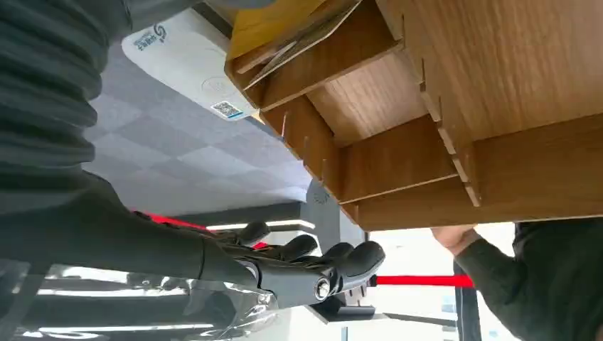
Judging by eye, the point at 290,39 is sixteen centimetres from the camera.
Measured from the camera, the point at 456,220 sits behind the point at 247,51 by three centimetres.
Measured from the camera, the point at 358,306 is one hundred twenty-seven centimetres away.
Looking at the point at 338,313 and the point at 242,79, the one further back is the point at 338,313.
The depth of the point at 264,56 is seventeen centimetres.
